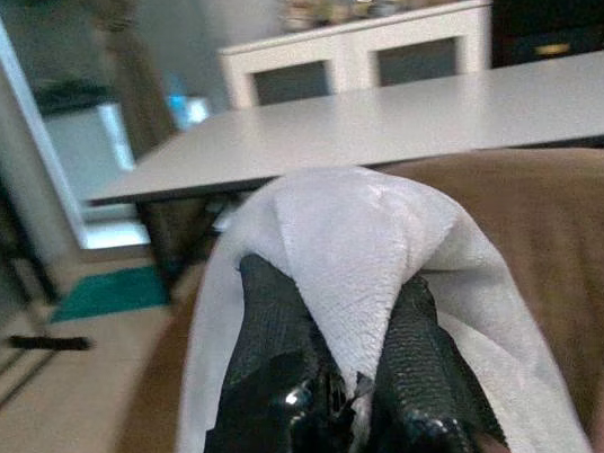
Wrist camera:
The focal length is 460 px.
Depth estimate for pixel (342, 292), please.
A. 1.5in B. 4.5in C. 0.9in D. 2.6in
D
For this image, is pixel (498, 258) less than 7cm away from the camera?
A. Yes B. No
B
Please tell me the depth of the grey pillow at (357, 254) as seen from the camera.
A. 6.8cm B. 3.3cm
A
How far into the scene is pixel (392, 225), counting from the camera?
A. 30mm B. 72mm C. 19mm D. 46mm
B
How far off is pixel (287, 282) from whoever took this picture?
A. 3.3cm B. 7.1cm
B
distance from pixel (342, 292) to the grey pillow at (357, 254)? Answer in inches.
0.3in.
